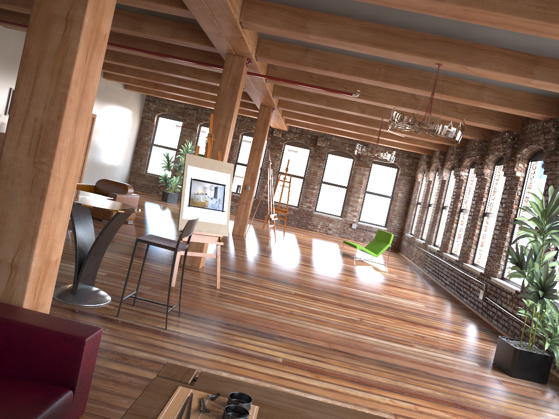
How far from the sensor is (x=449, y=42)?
5.20 m

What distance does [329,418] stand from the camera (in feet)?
6.80

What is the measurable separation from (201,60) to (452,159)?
6.25m

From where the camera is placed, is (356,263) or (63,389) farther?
(356,263)

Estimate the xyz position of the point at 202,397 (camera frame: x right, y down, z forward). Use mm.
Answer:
(-318, 872, 2004)

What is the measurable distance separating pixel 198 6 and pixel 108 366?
359cm

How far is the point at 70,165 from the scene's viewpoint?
8.66 feet

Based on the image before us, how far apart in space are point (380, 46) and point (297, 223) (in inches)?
438

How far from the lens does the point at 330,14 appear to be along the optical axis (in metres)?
5.29

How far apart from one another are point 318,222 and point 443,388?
11.7 metres

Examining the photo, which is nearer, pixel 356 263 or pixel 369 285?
pixel 369 285

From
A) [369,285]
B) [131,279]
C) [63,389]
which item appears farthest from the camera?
[369,285]

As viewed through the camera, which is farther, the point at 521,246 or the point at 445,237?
the point at 445,237

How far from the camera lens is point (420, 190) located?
600 inches

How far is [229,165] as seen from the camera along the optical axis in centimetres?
630

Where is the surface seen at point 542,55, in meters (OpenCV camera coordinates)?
(2.78, -1.40, 5.12)

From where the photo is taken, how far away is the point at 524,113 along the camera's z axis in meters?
6.66

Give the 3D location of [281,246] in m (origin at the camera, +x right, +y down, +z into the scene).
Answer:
(0.06, 1.36, 11.04)

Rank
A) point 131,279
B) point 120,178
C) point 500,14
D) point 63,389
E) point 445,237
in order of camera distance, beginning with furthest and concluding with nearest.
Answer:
point 120,178 → point 445,237 → point 131,279 → point 500,14 → point 63,389

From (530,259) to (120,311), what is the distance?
14.5ft

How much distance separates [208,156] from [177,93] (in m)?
7.27

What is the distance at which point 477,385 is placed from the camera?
180 inches

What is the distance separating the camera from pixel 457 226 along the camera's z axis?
1080 cm
